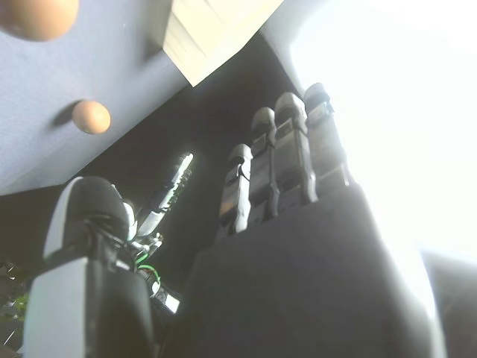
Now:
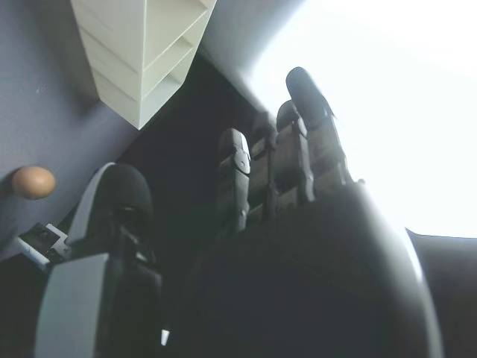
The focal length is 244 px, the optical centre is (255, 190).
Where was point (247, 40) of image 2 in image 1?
[307, 16]
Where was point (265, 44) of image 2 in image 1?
[325, 23]
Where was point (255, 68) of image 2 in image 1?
[307, 46]
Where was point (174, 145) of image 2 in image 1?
[207, 111]
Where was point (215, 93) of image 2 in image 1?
[258, 65]
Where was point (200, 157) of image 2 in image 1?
[231, 128]
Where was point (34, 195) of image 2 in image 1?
[92, 129]
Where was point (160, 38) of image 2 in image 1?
out of view
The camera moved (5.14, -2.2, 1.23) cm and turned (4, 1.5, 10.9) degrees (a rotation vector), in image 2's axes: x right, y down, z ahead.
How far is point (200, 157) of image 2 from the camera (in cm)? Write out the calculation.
In image 1: (231, 128)
Lens distortion: small
With the camera's turn undone = (231, 128) rotated by (-4, -1.5, -10.9) degrees = (215, 152)
Shift in x = 215 − 200 = 15 px
Pixels from centre = 215 − 255 = -40 px
Depth = (focal length × move right − pixels from centre × move ahead) / shift = (244 × 5.14 − (-40) × 1.23) / 15 = (1254.16 − (-49.2)) / 15 = 1303.36 / 15 = 86.9 cm
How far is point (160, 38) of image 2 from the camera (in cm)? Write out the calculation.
In image 1: out of view, so can't triangulate
Depth by eye ≈ 26.4 cm
